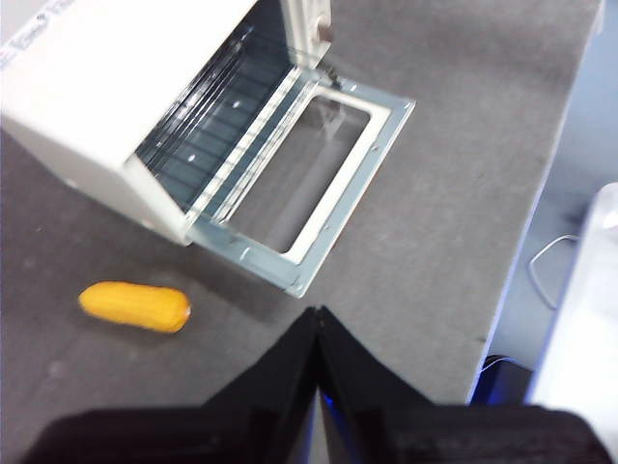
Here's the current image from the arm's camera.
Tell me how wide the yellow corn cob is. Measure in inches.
1.8 inches
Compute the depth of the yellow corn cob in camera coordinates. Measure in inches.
19.0 inches
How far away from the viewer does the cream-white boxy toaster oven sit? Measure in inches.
24.0 inches
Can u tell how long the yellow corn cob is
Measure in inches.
5.2 inches
